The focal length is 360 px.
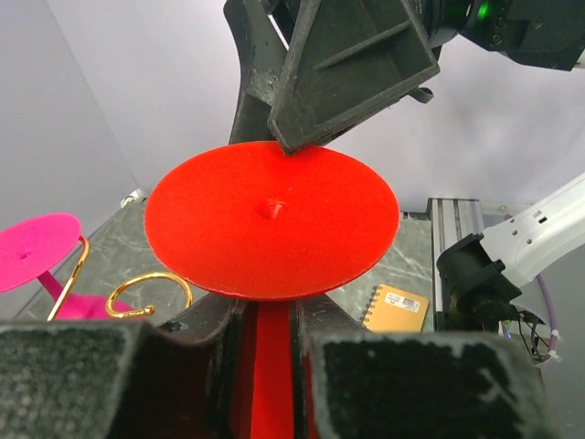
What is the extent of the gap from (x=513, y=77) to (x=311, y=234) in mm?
606

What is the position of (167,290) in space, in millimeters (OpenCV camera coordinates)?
(-223, 123, 643)

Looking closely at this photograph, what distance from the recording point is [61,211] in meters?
0.737

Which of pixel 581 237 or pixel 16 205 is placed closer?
pixel 581 237

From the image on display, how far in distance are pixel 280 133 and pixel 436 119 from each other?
1.891ft

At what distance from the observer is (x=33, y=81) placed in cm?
64.9

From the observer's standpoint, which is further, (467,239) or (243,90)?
(467,239)

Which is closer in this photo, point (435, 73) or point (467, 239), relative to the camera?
point (435, 73)

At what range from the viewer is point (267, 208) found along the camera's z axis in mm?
107

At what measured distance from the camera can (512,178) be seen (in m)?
0.653

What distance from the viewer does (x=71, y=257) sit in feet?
2.469

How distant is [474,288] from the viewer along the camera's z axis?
398 mm

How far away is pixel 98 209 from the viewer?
82.6cm

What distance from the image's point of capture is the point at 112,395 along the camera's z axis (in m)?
0.030

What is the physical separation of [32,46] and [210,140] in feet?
1.154

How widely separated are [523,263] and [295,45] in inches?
14.40

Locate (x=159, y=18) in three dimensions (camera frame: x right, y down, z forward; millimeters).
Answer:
(-233, -358, 624)
